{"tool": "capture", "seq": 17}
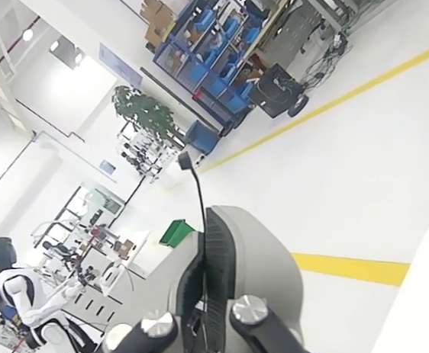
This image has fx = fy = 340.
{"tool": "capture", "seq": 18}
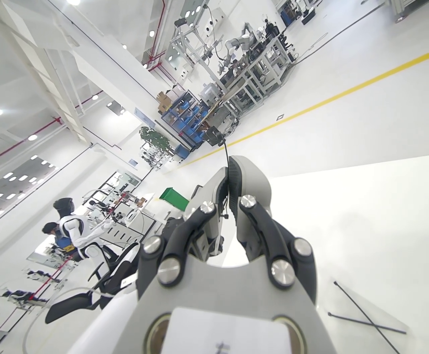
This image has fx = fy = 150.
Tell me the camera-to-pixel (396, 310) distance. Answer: about 0.21 m
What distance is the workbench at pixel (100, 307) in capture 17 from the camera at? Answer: about 3.09 m
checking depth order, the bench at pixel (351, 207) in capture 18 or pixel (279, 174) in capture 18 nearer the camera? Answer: the bench at pixel (351, 207) in capture 18
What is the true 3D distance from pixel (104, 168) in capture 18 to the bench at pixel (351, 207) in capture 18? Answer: about 7.57 m
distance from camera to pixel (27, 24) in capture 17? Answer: about 6.74 m
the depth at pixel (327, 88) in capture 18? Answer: about 2.06 m
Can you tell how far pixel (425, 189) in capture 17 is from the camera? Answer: about 1.51 m
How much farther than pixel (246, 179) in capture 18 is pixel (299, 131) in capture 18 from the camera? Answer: about 1.77 m
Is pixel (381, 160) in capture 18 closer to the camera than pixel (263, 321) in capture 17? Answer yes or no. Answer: no
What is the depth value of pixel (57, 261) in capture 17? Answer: about 5.81 m
